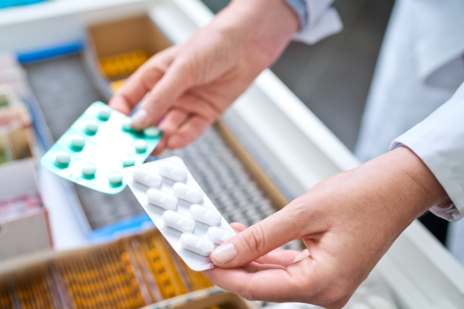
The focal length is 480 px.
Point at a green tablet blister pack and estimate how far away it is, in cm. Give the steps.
Position in the image: (100, 149)
Endpoints: (43, 166), (159, 131)
Size in the image = √((159 - 43)² + (166 - 131)²) = 121 px
Physical size ≈ 8.6 cm
Distance from the camera = focal length · physical size / size in the image = 480 · 8.6 / 121 = 34.1 cm
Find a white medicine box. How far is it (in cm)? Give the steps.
Position in the image: (11, 209)
Endpoints: (0, 165), (22, 254)
Size in the image = √((22 - 0)² + (254 - 165)²) = 92 px
Physical size ≈ 7.9 cm
Distance from the camera = focal length · physical size / size in the image = 480 · 7.9 / 92 = 41.2 cm
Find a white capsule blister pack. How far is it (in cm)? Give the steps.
Position in the image: (179, 209)
Endpoints: (143, 163), (214, 266)
Size in the image = √((214 - 143)² + (266 - 163)²) = 125 px
Physical size ≈ 7.7 cm
Distance from the camera = focal length · physical size / size in the image = 480 · 7.7 / 125 = 29.6 cm
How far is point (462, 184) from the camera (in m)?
0.271
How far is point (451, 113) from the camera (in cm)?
27.7
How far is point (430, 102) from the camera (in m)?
0.513
